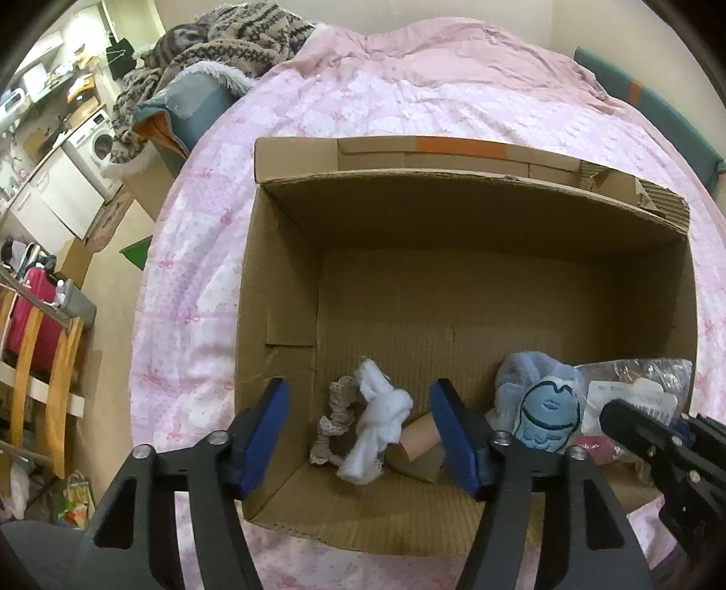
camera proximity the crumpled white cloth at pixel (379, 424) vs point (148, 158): the crumpled white cloth at pixel (379, 424)
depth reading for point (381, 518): 12.6cm
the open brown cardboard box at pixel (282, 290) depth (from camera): 15.7cm
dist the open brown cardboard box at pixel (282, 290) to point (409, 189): 9.0cm
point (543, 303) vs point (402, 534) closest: point (402, 534)
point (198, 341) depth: 24.7cm
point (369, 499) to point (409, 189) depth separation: 2.3cm
